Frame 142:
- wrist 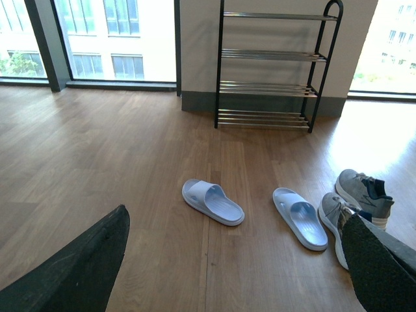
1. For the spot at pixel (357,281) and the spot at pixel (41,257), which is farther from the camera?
spot at pixel (41,257)
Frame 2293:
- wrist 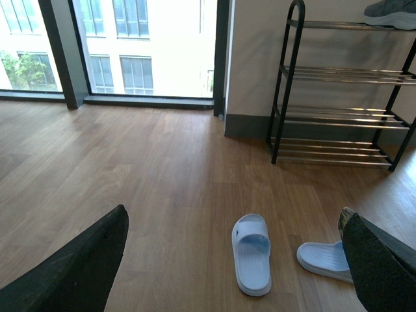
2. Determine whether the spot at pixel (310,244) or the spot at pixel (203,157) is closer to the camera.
spot at pixel (310,244)
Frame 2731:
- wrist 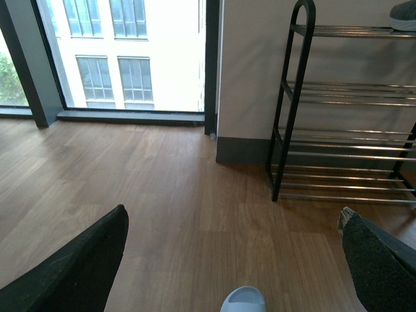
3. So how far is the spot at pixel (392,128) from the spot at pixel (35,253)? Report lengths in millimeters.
1242
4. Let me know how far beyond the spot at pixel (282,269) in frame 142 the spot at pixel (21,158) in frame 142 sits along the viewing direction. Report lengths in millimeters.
422
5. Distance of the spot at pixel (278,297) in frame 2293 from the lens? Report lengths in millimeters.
603
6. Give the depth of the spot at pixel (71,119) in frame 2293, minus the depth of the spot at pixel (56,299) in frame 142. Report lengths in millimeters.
1372
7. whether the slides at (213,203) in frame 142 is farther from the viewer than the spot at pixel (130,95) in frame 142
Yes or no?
no
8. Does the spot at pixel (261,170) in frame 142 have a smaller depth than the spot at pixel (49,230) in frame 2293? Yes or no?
no
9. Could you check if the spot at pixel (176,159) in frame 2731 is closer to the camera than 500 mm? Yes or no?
no
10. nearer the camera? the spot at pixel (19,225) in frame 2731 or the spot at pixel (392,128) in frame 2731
spot at pixel (19,225) in frame 2731
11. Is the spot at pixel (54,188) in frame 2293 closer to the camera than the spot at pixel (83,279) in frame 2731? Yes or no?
no
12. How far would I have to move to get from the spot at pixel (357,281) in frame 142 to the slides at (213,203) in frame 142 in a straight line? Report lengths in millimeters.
734
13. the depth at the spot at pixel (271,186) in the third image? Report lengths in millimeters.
943
